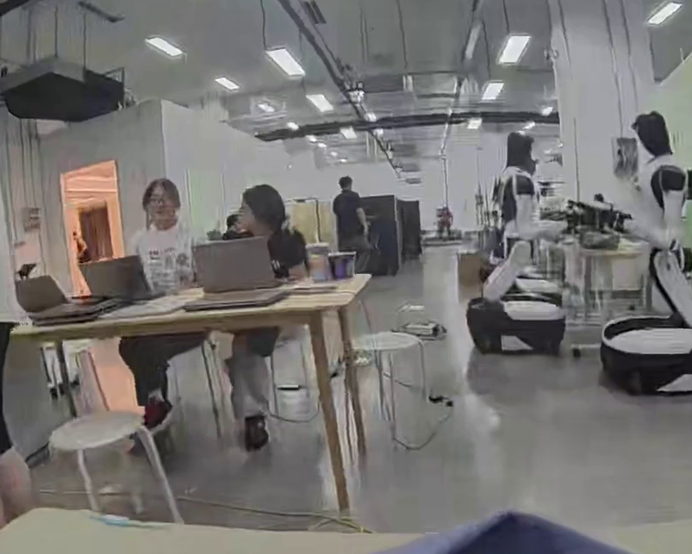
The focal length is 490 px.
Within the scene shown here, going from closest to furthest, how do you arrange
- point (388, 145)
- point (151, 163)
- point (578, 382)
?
1. point (578, 382)
2. point (151, 163)
3. point (388, 145)

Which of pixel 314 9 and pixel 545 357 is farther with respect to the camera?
pixel 314 9

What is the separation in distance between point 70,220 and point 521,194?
21.148 feet

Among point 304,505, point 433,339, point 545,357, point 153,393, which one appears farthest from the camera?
point 433,339

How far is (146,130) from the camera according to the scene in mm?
6384

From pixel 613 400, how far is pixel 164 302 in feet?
7.340

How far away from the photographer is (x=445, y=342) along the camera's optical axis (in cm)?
375.5

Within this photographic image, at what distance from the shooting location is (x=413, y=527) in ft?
4.732

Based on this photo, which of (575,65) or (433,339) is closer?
(433,339)

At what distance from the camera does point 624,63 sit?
15.549 ft

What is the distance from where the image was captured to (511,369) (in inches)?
117.62

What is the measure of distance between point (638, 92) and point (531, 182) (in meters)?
2.957

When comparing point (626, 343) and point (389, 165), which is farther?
point (389, 165)

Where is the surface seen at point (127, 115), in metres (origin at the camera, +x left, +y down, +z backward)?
(3.043, -2.386, -6.399)

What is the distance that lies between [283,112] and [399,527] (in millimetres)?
7904

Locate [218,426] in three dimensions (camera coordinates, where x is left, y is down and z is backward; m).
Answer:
(0.685, 0.785, -2.469)

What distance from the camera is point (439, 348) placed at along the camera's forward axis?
11.788 ft

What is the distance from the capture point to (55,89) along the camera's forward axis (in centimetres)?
543.5

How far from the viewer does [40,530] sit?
0.743m

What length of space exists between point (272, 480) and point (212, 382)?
3.539 ft

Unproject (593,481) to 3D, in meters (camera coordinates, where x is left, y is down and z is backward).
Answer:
(-0.938, 0.732, -1.576)

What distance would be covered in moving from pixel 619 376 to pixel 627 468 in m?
0.921

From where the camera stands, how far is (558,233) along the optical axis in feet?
10.172
